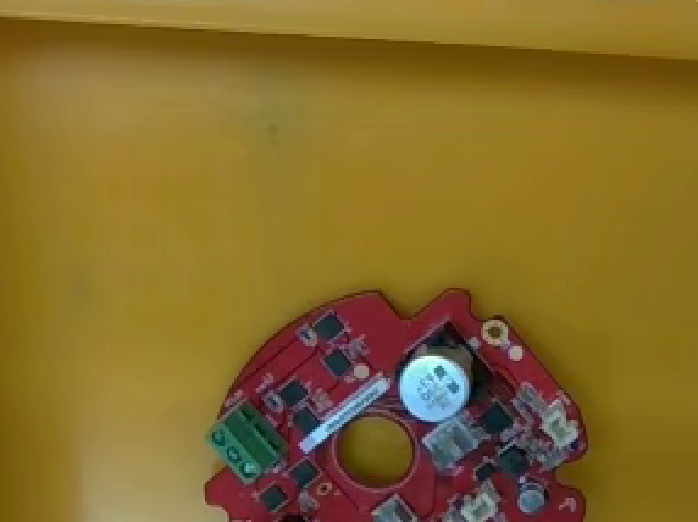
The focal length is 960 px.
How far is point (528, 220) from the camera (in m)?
0.225
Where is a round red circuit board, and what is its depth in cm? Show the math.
Position in the image: (399, 469)
Opposite edges: (225, 467), (560, 467)
Span in pixels = 560 − 225 = 335 px
Actual span ≈ 8.2 cm
Depth = focal length × actual span / span in pixels = 960 × 8.2 / 335 = 23.5 cm
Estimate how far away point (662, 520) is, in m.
0.254
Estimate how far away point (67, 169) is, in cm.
21.9
